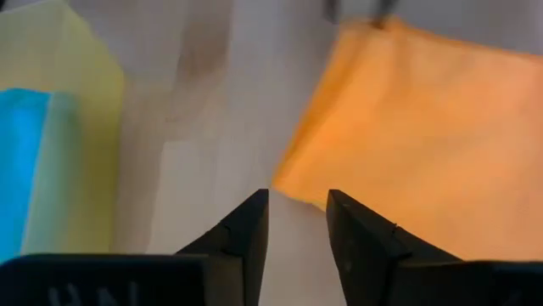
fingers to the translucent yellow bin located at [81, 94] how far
~191 millimeters
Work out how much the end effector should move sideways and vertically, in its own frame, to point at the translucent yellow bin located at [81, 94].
left by 154 millimeters; up by 29 millimeters
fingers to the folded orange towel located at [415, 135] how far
~122 millimeters
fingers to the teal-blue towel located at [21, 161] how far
~179 millimeters
